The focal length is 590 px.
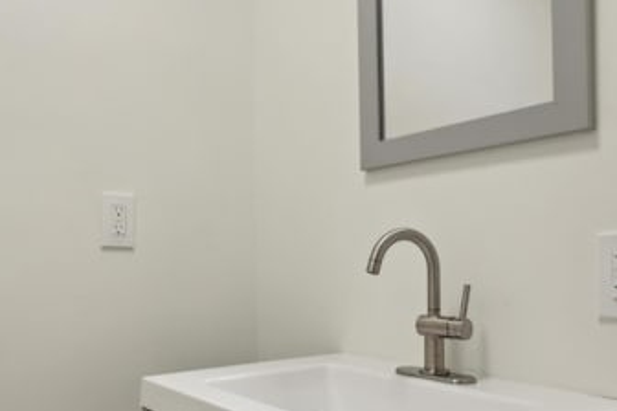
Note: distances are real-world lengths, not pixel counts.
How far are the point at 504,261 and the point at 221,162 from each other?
68cm

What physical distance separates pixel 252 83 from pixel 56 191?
1.78 feet

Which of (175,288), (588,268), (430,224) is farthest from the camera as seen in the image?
(175,288)

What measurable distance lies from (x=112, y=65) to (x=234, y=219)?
1.39 ft

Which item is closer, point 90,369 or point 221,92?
point 90,369

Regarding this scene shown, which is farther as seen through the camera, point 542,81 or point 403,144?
point 403,144

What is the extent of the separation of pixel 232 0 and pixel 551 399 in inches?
42.5

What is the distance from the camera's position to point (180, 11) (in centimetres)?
132

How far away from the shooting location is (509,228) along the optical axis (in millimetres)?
922

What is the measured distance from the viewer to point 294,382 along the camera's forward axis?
1.01 meters

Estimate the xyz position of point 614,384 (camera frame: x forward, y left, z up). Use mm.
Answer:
(796, -394, -235)

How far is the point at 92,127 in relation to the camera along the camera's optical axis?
117cm

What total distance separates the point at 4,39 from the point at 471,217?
35.4 inches

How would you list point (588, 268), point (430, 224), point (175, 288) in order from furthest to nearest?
point (175, 288) > point (430, 224) > point (588, 268)

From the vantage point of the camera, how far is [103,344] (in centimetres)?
115

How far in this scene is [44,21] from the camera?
44.8 inches

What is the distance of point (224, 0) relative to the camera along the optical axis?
4.60 ft

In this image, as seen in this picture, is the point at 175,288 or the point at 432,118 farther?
the point at 175,288

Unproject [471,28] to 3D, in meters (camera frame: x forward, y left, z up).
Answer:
(1.02, -0.26, 0.28)

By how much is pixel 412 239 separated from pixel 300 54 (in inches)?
22.6

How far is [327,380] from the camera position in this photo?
3.41 feet

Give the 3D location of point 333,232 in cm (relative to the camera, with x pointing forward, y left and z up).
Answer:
(121, -5, -6)

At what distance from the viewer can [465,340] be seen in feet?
3.08
